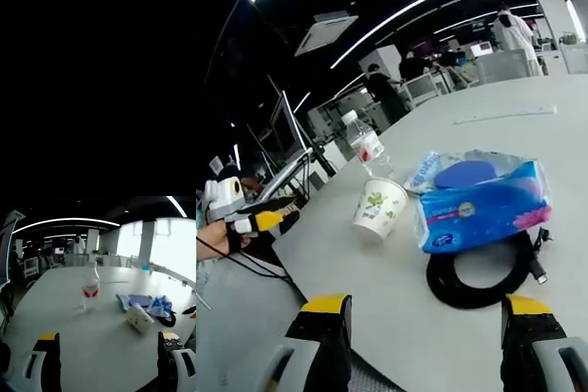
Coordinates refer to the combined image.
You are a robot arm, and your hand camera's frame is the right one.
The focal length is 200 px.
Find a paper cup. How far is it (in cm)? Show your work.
Location: (377, 209)
Opposite edges: (361, 235), (393, 181)
Size in the image = sqrt((393 - 361)**2 + (235 - 181)**2) = 63 px
Physical size ~ 9.1 cm
Depth = focal length * physical size / size in the image = 200 * 9.1 / 63 = 28.9 cm
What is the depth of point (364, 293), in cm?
22.9
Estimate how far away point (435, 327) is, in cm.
16.2
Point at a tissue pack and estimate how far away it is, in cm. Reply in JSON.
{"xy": [483, 212], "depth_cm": 19.6}
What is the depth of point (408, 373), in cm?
13.4
